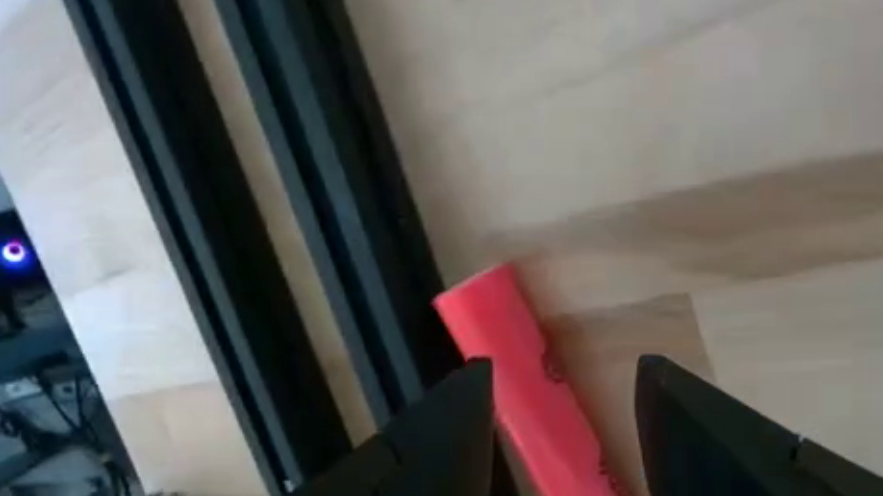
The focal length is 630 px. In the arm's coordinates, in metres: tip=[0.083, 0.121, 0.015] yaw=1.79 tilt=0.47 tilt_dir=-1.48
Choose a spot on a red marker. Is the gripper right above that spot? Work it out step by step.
Red marker: at (539, 427)
Where the gripper would land: (603, 322)
Gap right in the picture ~ -0.010 m
Gap up in the picture ~ -0.023 m
Picture right, in the arm's axes = (cos(yaw), sin(yaw)) = (cos(1.79), sin(1.79)) = (-0.217, 0.976)
Picture up, in the arm's axes = (-sin(yaw), cos(yaw)) = (-0.976, -0.217)
Move = gap right * picture right + gap up * picture up = -0.010 * (-0.217, 0.976) + (-0.023) * (-0.976, -0.217) = (0.025, -0.005) m
Goal = tip + move = (0.083, 0.121) + (0.025, -0.005) = (0.108, 0.116) m
Length of the move = sqrt(0.025**2 + (-0.005)**2) = 0.025 m
Lined up (within 0.02 m)? 0.025 >= 0.02, so no
